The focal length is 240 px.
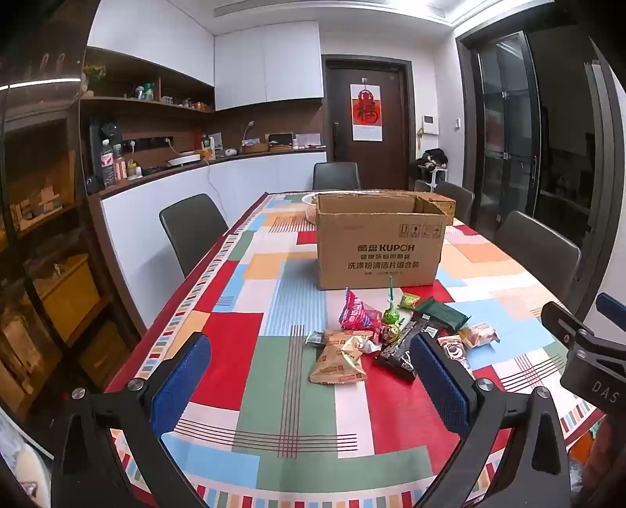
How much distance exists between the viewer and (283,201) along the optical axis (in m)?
1.143

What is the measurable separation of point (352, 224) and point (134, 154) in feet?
5.455

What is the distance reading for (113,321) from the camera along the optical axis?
88.7 cm

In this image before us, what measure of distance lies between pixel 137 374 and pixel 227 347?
0.504ft

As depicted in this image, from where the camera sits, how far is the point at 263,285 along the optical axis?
18.80 inches

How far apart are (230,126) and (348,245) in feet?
7.851

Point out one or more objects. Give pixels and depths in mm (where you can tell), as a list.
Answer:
- black chocolate bar (399,348): 289 mm
- white bowl (309,203)
- dark green pack (442,315): 346 mm
- patterned tablecloth (250,336): 350 mm
- pink packet (356,315): 304 mm
- open cardboard box (380,246): 398 mm

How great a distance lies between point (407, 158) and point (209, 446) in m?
2.792

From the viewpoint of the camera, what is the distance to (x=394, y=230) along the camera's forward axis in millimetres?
381

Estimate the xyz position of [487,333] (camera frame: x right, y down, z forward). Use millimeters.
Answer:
(259, 99, 271)

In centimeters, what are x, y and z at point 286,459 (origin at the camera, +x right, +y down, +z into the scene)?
(-2.4, 19.4, 18.3)

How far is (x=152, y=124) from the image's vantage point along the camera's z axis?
1313 millimetres

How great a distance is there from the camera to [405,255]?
1.326ft

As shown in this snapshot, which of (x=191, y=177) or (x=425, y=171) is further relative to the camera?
(x=425, y=171)

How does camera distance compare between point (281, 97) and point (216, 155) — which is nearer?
point (281, 97)

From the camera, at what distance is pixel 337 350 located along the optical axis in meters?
0.268

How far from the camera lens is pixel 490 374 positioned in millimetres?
235

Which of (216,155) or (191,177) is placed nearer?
(191,177)
